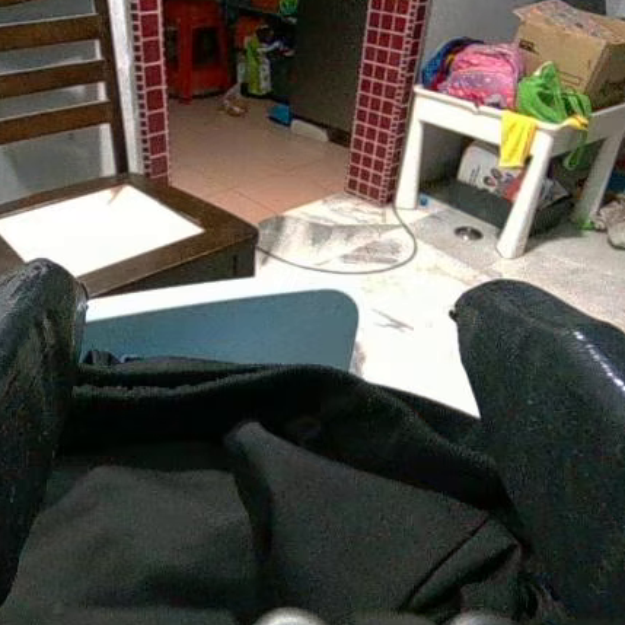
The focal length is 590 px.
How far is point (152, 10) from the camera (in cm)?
118.0
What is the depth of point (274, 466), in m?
0.226
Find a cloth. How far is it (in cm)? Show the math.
Position in the image: (520, 126)
Endpoints: (516, 166), (519, 113)
Apparent span = √((519 - 516)² + (166 - 113)²) = 53 px
True span ≈ 13.2 cm
Distance = focal length · true span / apparent span = 590 · 13.2 / 53 = 146.9 cm
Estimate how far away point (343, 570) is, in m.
0.194
